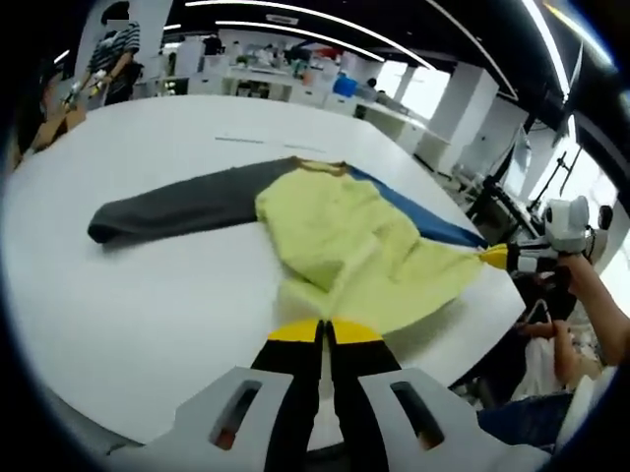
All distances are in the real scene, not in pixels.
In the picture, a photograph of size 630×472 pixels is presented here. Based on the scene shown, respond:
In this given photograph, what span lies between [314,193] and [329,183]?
0.178ft

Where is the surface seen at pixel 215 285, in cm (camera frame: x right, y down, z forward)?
(-11.6, 5.7, 19.6)

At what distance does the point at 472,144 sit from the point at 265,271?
16.360 feet

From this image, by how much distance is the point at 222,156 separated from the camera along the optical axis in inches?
14.84

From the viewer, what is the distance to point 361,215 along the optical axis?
334 millimetres

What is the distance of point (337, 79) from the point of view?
2080 millimetres

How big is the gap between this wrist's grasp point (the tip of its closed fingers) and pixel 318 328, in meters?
0.03

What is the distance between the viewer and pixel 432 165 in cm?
343.6

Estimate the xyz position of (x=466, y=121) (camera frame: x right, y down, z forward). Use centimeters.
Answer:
(269.0, -208.5, 286.4)

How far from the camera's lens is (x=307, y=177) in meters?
0.39

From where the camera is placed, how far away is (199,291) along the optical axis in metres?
0.18

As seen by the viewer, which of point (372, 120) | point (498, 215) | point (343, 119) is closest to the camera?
point (343, 119)

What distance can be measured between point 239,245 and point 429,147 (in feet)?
13.66

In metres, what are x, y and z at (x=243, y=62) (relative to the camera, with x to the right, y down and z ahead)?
(-1.894, -3.998, 3.450)

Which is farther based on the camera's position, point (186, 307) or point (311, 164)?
point (311, 164)

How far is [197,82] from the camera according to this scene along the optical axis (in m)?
1.44

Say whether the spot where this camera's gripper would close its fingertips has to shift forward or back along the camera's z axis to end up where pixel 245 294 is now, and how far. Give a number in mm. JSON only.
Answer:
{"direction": "forward", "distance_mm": 77}

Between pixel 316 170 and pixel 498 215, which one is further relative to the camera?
pixel 498 215

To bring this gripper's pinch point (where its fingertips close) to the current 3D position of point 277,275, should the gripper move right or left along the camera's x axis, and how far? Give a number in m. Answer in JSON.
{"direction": "left", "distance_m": 0.051}

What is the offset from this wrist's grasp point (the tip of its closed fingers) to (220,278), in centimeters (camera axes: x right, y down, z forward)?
(-10.9, 0.1, 8.0)

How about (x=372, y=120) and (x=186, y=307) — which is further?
(x=372, y=120)

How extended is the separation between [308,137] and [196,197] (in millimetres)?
417

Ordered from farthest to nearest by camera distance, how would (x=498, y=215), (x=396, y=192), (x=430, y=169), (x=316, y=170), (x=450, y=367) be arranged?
(x=430, y=169)
(x=498, y=215)
(x=396, y=192)
(x=316, y=170)
(x=450, y=367)

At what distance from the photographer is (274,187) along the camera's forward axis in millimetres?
338

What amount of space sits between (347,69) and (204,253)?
22.258 ft

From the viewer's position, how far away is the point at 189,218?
239mm

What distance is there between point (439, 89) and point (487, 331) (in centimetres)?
548.7
